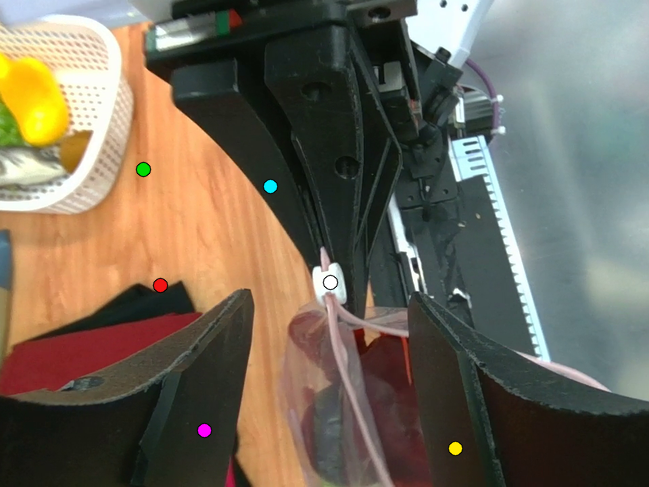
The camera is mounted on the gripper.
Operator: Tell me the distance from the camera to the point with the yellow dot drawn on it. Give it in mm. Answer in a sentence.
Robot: Seen from the camera, the point with the yellow dot drawn on it lies at a depth of 90 mm.
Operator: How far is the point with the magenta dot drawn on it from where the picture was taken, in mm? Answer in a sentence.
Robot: The distance from the camera to the point with the magenta dot drawn on it comes out to 93 mm.
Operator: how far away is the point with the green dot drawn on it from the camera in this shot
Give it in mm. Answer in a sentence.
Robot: From the lens, the point with the green dot drawn on it is about 553 mm away.
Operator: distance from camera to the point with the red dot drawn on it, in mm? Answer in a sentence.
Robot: Looking through the camera, the point with the red dot drawn on it is about 510 mm away.
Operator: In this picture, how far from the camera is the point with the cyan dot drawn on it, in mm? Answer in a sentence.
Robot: The range from the camera to the point with the cyan dot drawn on it is 155 mm.
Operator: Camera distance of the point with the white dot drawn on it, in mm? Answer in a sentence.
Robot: Looking through the camera, the point with the white dot drawn on it is about 169 mm away.
